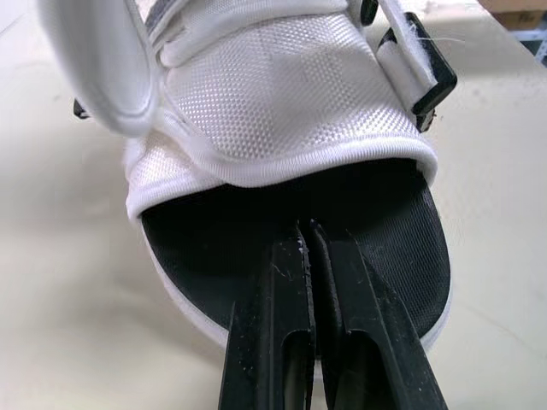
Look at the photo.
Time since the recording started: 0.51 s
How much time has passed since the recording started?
0.51 s
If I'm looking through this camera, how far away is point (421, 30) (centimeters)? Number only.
10
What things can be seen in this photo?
A white sandal with a black footbed, black gripper jaws, a pale surface and part of a brown object in the top right corner.
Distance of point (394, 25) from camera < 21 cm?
yes
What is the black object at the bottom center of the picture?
A pair of gripper jaws
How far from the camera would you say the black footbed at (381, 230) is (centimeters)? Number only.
10
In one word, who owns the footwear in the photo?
Unknown
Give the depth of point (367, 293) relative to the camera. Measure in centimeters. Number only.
6
